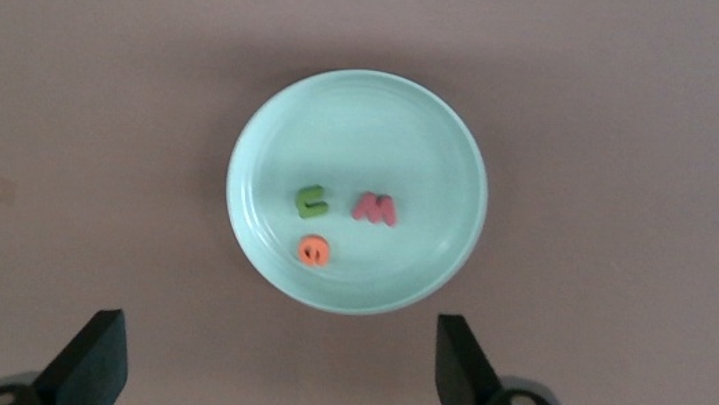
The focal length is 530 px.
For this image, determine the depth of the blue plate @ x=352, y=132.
~41.6 centimetres
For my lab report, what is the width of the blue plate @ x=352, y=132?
~19.7 centimetres
